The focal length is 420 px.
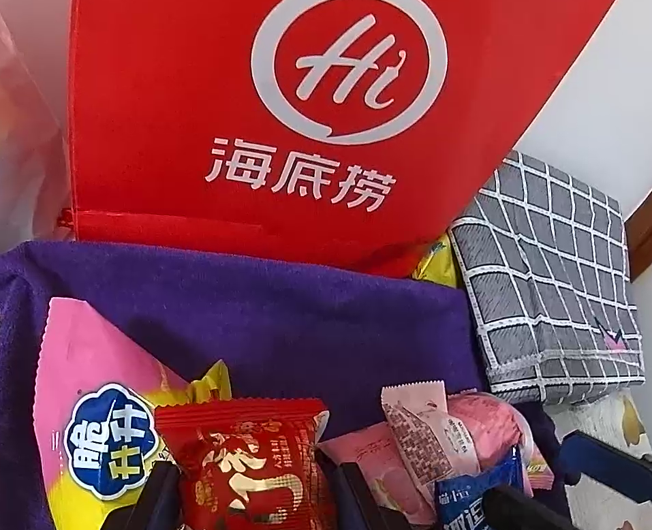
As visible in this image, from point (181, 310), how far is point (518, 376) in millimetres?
216

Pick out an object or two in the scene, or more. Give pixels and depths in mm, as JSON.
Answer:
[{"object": "red snack packet", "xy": [256, 500], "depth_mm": 91}, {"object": "purple towel", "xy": [236, 316], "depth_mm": 232}]

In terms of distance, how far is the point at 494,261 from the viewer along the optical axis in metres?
0.288

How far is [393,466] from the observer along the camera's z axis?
0.578ft

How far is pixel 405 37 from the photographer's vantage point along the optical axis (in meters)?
0.158

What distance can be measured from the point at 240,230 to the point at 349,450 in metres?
0.130

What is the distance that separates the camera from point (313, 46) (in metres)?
0.155

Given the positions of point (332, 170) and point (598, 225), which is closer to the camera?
point (332, 170)

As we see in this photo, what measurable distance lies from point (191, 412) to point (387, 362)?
0.550 ft

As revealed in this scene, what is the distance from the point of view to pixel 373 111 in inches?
7.29

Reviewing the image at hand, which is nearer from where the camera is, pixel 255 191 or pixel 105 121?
pixel 105 121

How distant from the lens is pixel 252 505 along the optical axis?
90 millimetres

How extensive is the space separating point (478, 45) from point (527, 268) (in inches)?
8.00

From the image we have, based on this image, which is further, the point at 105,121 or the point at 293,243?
the point at 293,243

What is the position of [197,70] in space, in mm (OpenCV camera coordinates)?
(-47, -82, 152)

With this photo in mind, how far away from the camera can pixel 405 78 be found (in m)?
0.174

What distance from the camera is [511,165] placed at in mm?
367

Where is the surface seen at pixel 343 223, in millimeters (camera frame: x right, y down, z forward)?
(10, -24, 240)
